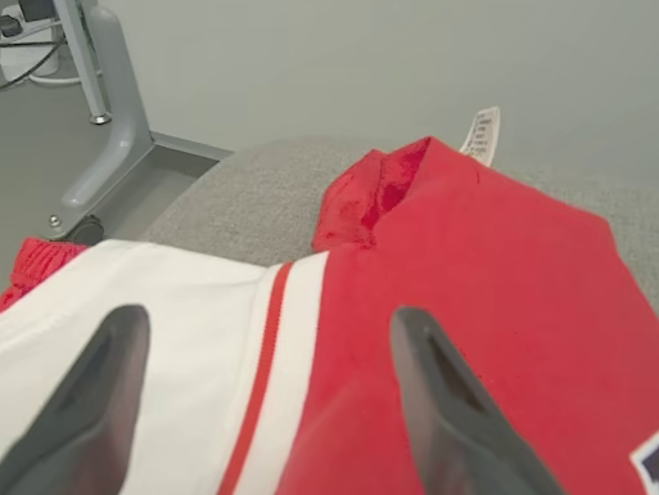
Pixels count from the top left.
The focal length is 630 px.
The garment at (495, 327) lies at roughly 15.2cm from the camera.
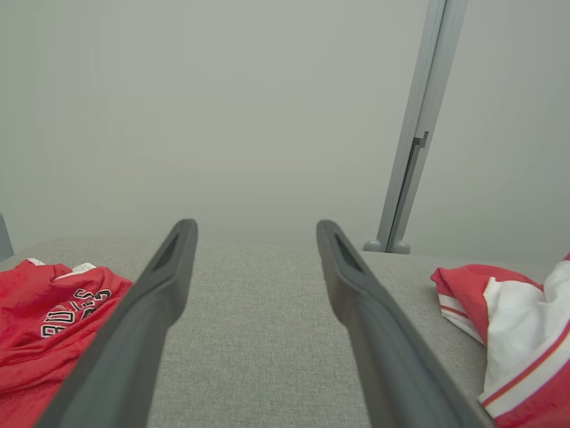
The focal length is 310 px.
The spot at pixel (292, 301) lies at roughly 33.3cm from the camera.
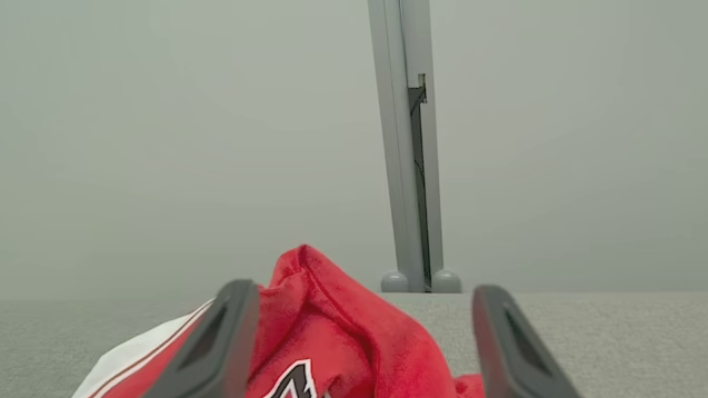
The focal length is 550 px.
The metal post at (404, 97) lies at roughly 65.9cm from the camera.
